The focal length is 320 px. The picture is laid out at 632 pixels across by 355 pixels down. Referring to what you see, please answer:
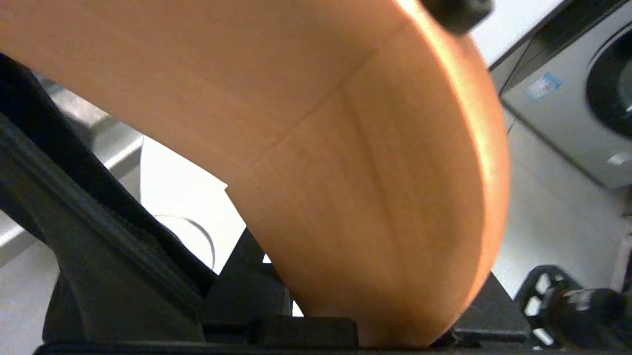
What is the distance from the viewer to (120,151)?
0.623 m

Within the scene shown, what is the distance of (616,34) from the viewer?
86.1 cm

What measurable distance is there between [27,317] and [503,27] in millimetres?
1467

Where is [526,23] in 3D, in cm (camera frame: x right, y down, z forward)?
(61.7, -46.4, 95.5)

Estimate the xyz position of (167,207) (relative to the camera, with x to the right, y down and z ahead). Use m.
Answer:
(-0.250, 0.046, 0.537)

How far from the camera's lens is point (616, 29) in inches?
33.67

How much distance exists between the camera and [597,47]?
0.909 meters

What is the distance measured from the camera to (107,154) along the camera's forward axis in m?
0.614

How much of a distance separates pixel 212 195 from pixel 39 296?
52.1 centimetres

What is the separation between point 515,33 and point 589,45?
192mm

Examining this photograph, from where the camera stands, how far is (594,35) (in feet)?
2.933

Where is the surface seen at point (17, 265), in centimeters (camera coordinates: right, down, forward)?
(-62.3, 17.7, 66.4)

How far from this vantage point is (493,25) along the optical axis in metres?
1.015

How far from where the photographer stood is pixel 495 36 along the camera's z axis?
104.1cm

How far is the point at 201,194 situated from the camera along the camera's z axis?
0.556m
